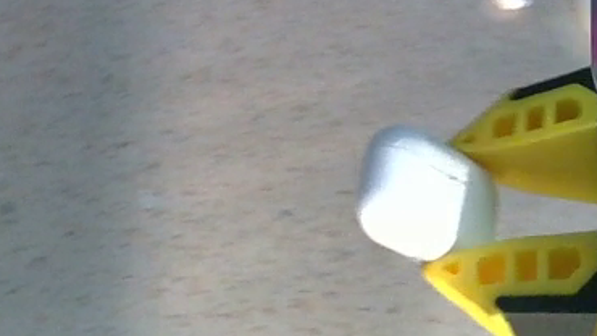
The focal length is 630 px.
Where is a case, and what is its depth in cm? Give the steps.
Pixel: (425, 191)
Opposite edges: (408, 257), (446, 144)
Span in pixels = sqrt((446 - 408)**2 + (257 - 144)**2) = 119 px
Actual span ~ 4.3 cm
Depth = focal length * actual span / span in pixels = 630 * 4.3 / 119 = 22.8 cm
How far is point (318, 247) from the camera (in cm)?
32.9
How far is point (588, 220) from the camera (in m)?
0.40
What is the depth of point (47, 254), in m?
0.28
